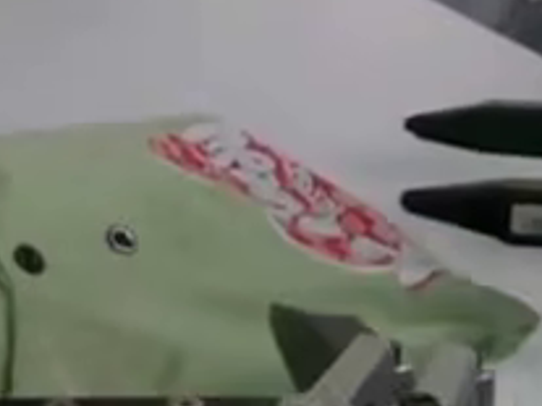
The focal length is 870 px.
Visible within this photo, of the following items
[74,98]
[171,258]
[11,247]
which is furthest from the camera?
[74,98]

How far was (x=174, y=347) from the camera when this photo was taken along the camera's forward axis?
1.153 feet

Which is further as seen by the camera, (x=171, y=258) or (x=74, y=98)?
(x=74, y=98)

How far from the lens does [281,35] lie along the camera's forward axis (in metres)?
0.684

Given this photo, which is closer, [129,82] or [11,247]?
[11,247]

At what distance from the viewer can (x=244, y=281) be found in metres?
0.401

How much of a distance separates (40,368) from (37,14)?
34.6cm

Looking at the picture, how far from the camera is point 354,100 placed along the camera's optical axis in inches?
24.64

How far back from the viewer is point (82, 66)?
21.60 inches

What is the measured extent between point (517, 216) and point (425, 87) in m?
0.291

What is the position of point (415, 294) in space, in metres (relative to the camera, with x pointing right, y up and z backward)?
(0.062, -0.041, -0.429)

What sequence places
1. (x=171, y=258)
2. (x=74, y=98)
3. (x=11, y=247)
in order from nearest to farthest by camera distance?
(x=11, y=247)
(x=171, y=258)
(x=74, y=98)

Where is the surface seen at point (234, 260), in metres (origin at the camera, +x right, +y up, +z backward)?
(-0.018, -0.026, -0.409)

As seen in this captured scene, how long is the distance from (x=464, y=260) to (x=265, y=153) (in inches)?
4.65

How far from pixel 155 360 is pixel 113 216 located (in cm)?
8.2

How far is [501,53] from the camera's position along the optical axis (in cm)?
78.1

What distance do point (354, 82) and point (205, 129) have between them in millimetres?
187

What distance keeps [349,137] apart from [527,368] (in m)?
0.189

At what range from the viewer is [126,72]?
0.560 m

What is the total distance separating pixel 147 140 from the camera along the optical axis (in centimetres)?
46.4

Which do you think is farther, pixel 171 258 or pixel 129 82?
pixel 129 82

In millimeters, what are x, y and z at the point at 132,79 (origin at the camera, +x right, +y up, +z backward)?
(-90, 79, -556)

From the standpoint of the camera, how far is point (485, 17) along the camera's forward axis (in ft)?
3.988
